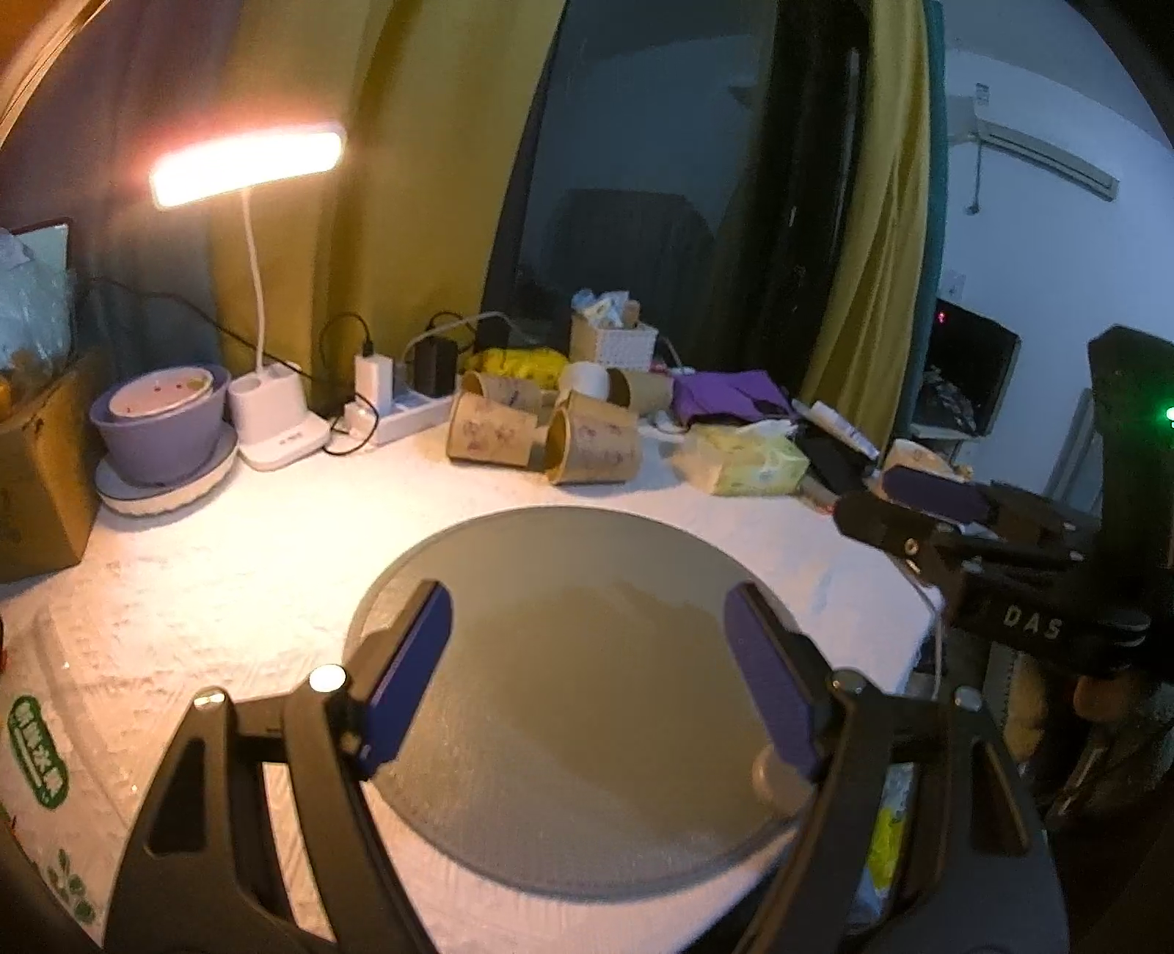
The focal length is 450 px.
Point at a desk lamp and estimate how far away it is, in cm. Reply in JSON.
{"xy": [279, 432], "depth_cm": 39.9}
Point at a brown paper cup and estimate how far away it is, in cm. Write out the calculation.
Position in the image: (486, 432)
Edge pixels: (449, 423), (532, 439)
Apparent size = √((532 - 449)² + (439 - 423)²) = 85 px
Physical size ≈ 8.2 cm
Distance = focal length × physical size / apparent size = 450 × 8.2 / 85 = 43.4 cm
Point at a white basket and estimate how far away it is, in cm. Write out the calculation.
Position in the image: (605, 346)
Edge pixels: (571, 340), (654, 348)
Apparent size = √((654 - 571)² + (348 - 340)²) = 83 px
Physical size ≈ 11.7 cm
Distance = focal length × physical size / apparent size = 450 × 11.7 / 83 = 63.4 cm
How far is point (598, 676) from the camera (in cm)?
25.1
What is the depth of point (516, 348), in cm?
64.3
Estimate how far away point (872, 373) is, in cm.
99.7
